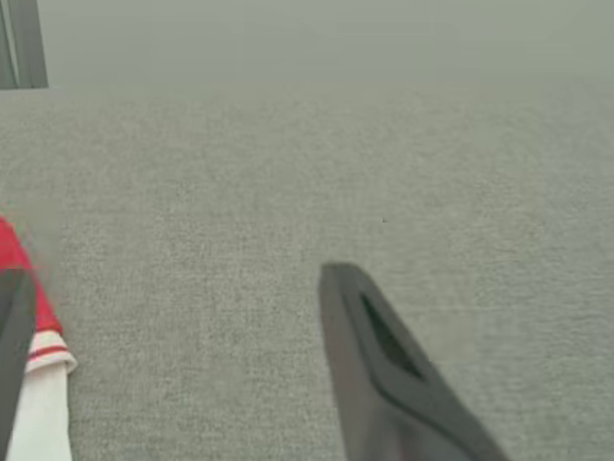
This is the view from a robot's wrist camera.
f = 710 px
range to the spot at (613, 149): 42.3 centimetres
the spot at (197, 133) depth value: 39.6 centimetres
distance the spot at (613, 149) to the spot at (324, 174): 16.3 centimetres
camera-to-spot at (231, 322) distance: 26.9 centimetres
the spot at (324, 174) depth: 36.6 centimetres
distance between the spot at (231, 322) and the spot at (197, 151): 13.7 centimetres
closest between the spot at (280, 227) and the spot at (341, 159): the spot at (280, 227)
d(the spot at (280, 227), the spot at (197, 133)): 10.2 centimetres
